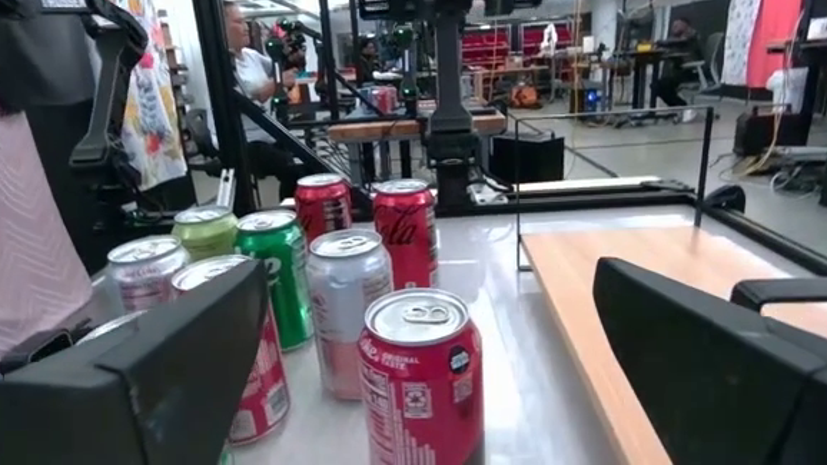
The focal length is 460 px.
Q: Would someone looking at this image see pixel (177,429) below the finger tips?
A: Yes.
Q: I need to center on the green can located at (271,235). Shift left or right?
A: Left!
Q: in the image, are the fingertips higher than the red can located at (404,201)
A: No.
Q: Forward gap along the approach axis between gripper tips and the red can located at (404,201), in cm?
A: Approximately 35.3 cm.
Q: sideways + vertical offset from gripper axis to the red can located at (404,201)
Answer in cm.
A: The gripper should go 0.1 cm right and 10.5 cm down.
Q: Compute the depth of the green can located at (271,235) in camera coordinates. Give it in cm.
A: 40.2 cm, roughly.
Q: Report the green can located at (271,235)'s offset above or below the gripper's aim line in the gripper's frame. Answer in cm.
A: The gripper should go 10.8 cm down.
